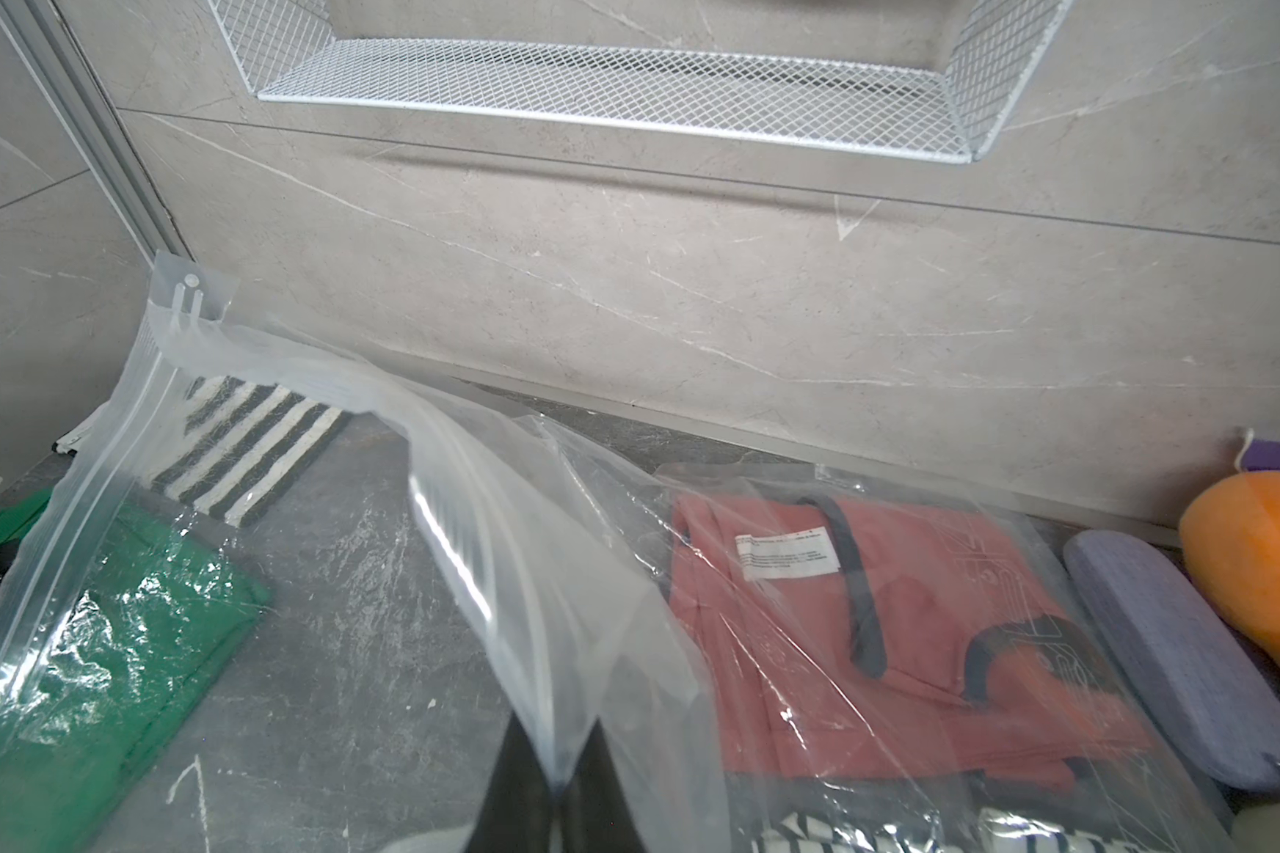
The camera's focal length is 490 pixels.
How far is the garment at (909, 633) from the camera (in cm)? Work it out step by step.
Real span ≈ 20.0 cm
Opposite edges: (904, 776), (915, 505)
Apparent span = √((915 − 904)² + (776 − 505)²) = 271 px
Distance = focal length × real span / apparent span = 490 × 20.0 / 271 = 36.2 cm
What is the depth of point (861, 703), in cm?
34.2
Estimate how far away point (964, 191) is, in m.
0.33
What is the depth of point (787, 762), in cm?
31.9
